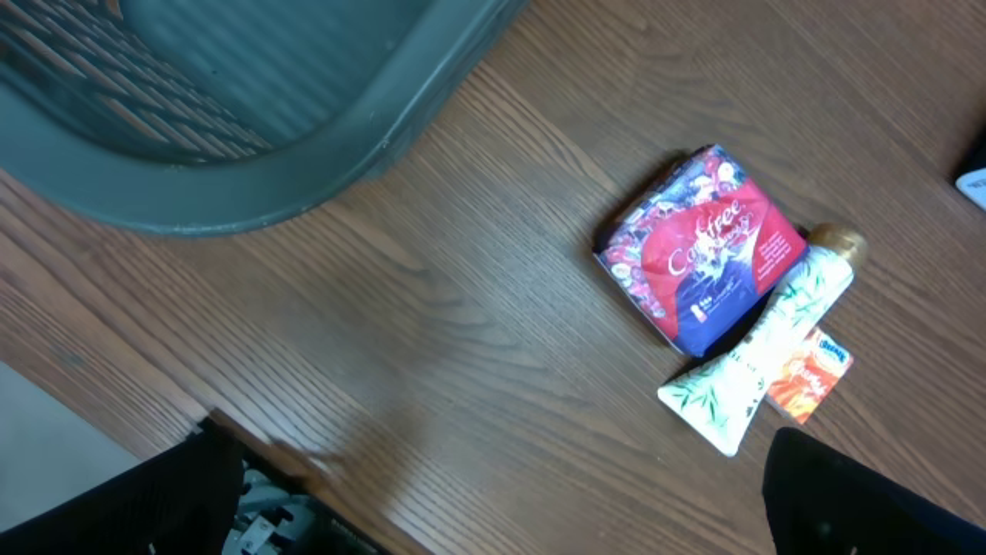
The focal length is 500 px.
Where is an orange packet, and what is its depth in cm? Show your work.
Pixel: (812, 370)
Edges: (780, 411), (835, 342)
Apparent size = √((835 − 780)² + (411 − 342)²) = 88 px
Physical size ≈ 7.5 cm
Depth = focal length × physical size ÷ apparent size = 500 × 7.5 ÷ 88 = 42.6 cm
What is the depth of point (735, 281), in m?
0.38
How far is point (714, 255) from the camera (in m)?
0.38
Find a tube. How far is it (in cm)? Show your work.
Pixel: (714, 395)
Edges: (693, 425), (857, 233)
Apparent size = √((857 − 693)² + (425 − 233)²) = 253 px
Physical size ≈ 21.6 cm
Depth = focal length × physical size ÷ apparent size = 500 × 21.6 ÷ 253 = 42.7 cm
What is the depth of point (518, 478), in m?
0.43
